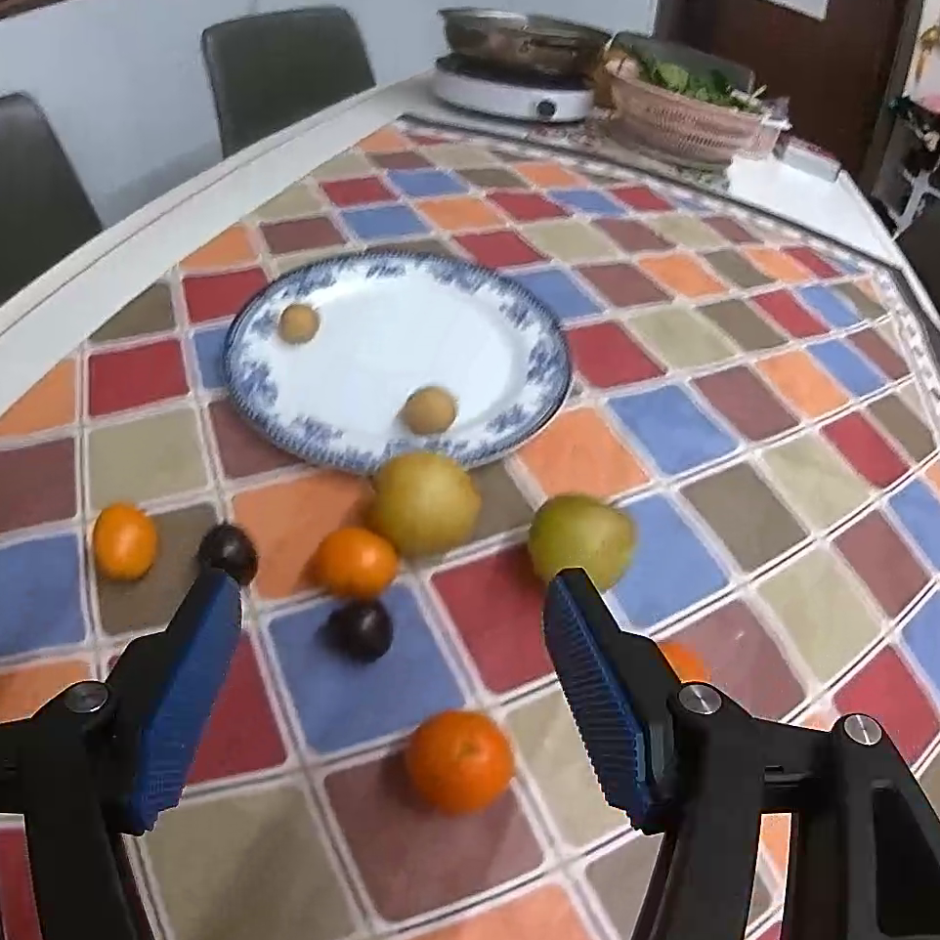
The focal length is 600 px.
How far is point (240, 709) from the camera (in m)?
0.223
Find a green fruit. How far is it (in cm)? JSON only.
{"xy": [576, 532], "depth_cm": 24.3}
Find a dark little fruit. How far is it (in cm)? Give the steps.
Location: (359, 629)
Edge pixels: (327, 631), (393, 631)
Span in pixels = 393 − 327 = 66 px
Physical span ≈ 2.7 cm
Distance = focal length × physical span / span in pixels = 600 × 2.7 / 66 = 24.5 cm
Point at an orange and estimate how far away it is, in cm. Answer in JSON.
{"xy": [456, 756], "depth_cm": 18.4}
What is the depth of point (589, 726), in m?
0.088
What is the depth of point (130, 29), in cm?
90.5
